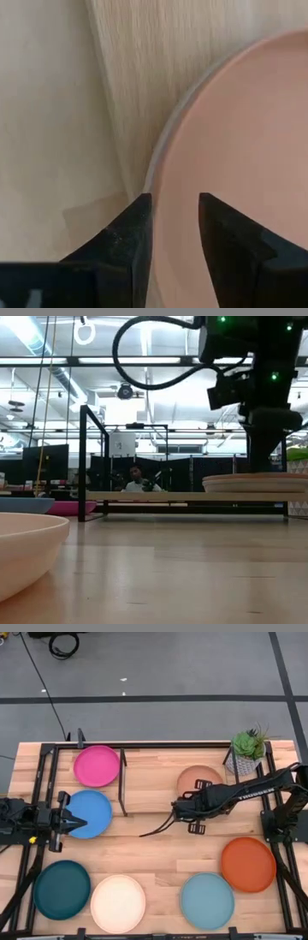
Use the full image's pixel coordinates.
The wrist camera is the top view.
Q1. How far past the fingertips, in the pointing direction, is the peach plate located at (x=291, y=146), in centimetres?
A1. 7.5 cm

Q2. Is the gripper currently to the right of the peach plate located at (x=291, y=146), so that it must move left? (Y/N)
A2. N

